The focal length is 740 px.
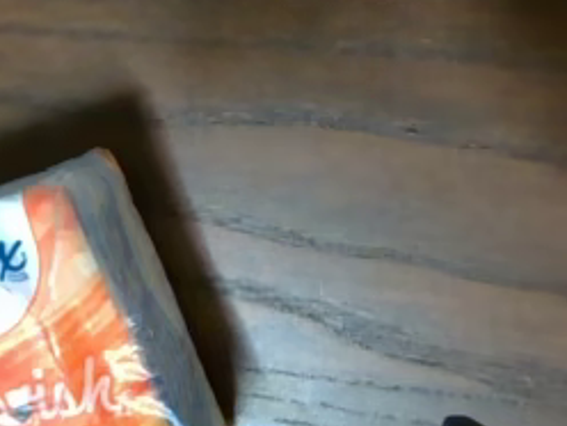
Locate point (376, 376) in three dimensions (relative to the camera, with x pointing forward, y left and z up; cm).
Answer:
(16.2, -1.8, -3.4)

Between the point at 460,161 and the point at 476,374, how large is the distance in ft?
0.144

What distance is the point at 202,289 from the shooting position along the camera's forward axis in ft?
0.530

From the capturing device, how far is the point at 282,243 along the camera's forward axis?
6.15 inches

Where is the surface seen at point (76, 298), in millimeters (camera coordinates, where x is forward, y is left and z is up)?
(134, 39, -16)

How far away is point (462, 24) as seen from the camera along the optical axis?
0.462 ft

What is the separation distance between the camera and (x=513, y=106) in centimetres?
14.4

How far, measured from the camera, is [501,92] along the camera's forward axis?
0.143 metres

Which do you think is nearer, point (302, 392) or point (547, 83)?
point (547, 83)

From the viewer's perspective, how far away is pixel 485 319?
0.156m

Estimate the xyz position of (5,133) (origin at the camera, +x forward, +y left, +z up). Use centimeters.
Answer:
(15.6, 6.1, 1.8)

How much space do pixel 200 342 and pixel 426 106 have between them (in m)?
0.068

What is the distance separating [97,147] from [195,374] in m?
0.052

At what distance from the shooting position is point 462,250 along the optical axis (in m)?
0.152

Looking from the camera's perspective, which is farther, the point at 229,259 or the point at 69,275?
the point at 229,259

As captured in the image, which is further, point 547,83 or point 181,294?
point 181,294

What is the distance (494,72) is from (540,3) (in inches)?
0.51

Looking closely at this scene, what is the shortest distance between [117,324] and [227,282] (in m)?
0.031

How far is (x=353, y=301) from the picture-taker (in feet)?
0.518

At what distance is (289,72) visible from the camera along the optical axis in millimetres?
146
